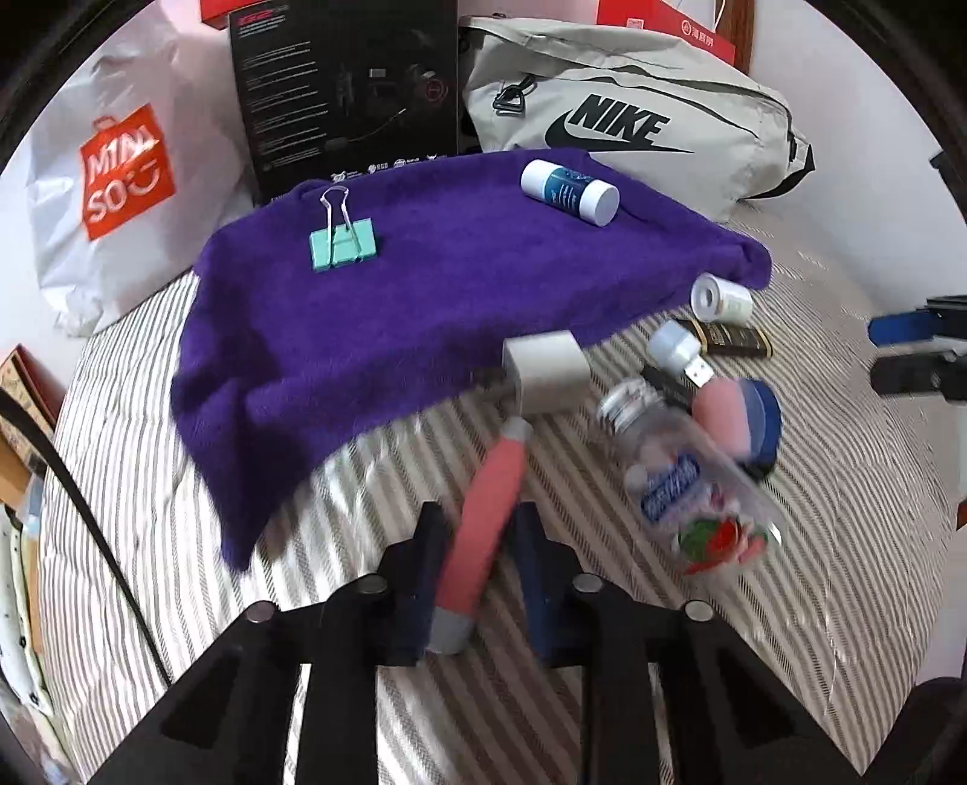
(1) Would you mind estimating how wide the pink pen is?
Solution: 0.014 m.
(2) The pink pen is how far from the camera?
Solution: 0.121 m.
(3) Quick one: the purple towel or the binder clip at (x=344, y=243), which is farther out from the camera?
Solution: The binder clip.
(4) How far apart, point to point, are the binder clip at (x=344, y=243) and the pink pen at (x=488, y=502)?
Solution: 0.189 m.
